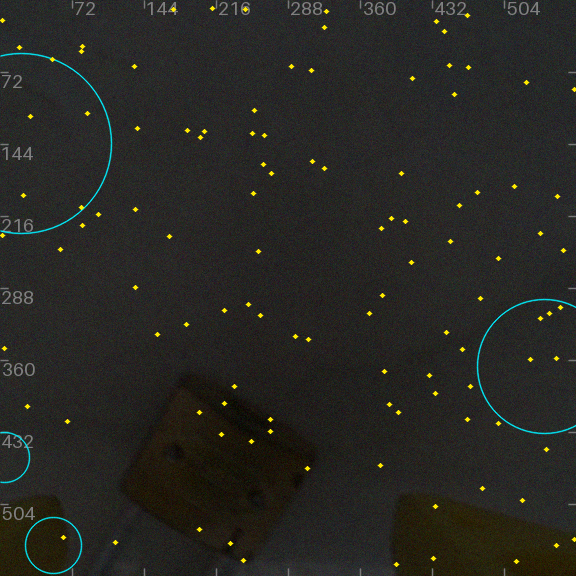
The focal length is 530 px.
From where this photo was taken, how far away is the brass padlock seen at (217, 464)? Maybe 9.6 cm.
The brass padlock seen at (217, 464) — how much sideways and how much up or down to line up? Roughly 0.2 cm to the left and 0.7 cm up.
